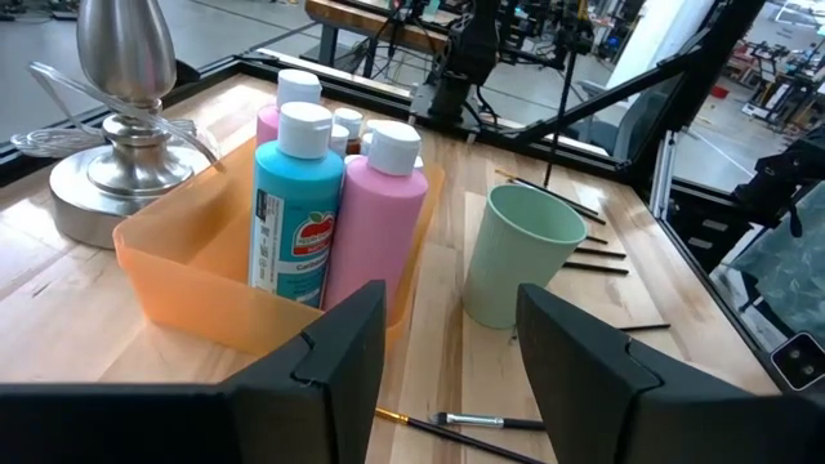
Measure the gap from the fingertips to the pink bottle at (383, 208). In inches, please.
5.1 in

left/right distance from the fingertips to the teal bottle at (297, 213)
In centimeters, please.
Left by 7.5 cm

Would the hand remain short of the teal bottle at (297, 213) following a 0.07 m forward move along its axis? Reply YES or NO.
YES

